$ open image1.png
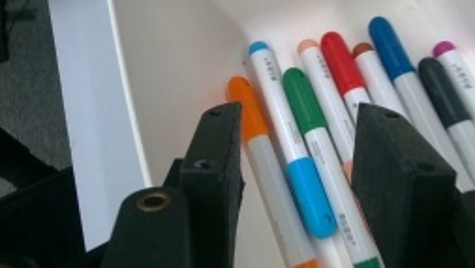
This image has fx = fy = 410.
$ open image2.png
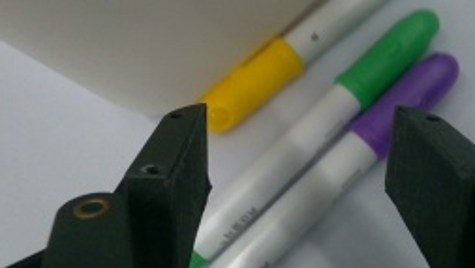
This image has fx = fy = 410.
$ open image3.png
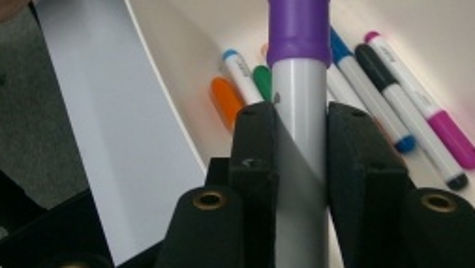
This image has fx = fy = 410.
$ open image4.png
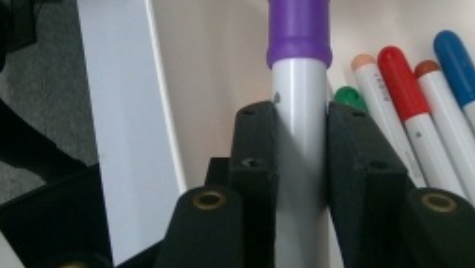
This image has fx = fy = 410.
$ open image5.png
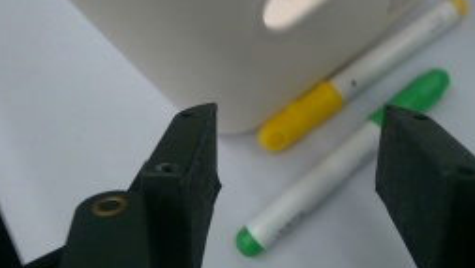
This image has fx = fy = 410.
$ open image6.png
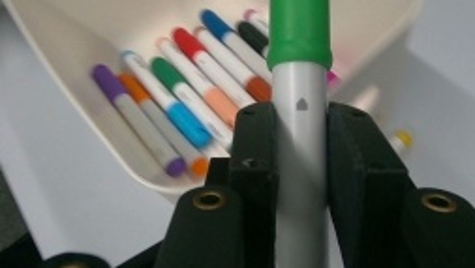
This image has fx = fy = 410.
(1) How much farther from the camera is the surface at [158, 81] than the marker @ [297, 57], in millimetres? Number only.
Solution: 263
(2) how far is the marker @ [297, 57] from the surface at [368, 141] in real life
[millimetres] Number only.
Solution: 33
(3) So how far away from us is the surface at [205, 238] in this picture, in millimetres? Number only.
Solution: 62
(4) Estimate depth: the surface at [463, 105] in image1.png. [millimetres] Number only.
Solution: 232
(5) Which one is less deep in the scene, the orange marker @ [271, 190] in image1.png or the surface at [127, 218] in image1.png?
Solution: surface at [127, 218] in image1.png
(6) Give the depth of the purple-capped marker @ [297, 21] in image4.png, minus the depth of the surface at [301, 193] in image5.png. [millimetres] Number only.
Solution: -94
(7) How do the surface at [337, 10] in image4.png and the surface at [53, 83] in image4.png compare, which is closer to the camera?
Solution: surface at [337, 10] in image4.png
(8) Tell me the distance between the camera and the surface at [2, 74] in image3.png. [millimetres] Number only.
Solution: 1344
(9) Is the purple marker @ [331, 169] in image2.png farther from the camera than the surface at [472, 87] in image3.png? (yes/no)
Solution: No.
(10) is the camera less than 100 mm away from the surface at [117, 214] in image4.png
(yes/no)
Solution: No.
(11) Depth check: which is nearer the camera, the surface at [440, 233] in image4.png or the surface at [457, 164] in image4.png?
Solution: surface at [440, 233] in image4.png
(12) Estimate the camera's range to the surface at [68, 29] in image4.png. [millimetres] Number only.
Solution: 1223
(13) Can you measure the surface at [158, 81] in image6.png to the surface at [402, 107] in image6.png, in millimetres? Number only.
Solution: 212
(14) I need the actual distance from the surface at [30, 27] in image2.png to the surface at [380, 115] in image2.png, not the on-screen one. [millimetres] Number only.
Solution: 114
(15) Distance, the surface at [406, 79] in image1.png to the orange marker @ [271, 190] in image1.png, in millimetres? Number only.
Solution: 107
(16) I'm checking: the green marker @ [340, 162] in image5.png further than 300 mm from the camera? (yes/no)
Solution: No.
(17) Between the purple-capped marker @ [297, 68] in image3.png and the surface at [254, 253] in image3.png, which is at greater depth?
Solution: purple-capped marker @ [297, 68] in image3.png
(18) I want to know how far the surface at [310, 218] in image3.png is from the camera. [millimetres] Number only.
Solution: 93
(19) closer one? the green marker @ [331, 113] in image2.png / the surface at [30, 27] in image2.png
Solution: surface at [30, 27] in image2.png
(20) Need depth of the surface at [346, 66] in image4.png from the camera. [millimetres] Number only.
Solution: 251
